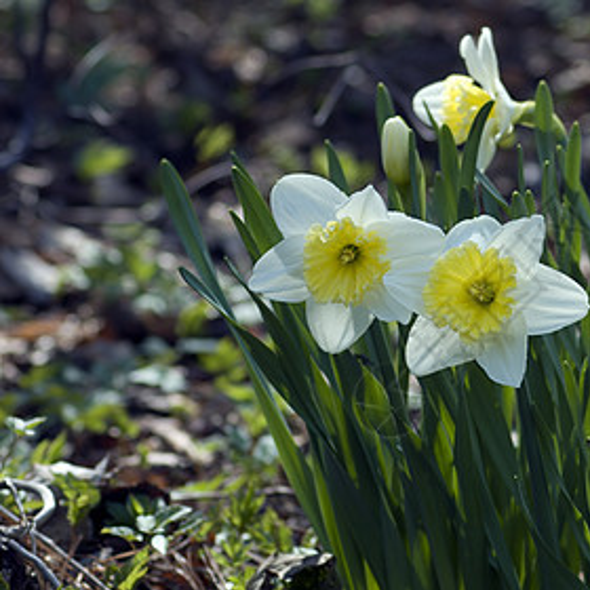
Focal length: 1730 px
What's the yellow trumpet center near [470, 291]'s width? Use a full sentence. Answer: A gripper closing on the yellow trumpet center near [470, 291] needs an opening of about 37 mm.
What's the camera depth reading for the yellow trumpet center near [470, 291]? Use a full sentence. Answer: The distance between the camera and the yellow trumpet center near [470, 291] comes out to 739 mm.
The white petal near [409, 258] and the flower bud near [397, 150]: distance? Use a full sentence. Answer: As the crow flies, the white petal near [409, 258] to the flower bud near [397, 150] is 85 mm.
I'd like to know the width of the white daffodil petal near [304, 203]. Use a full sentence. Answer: Side to side, the width of the white daffodil petal near [304, 203] is about 33 mm.
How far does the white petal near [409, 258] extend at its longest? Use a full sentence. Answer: The span of the white petal near [409, 258] along its longest direction is 39 mm.
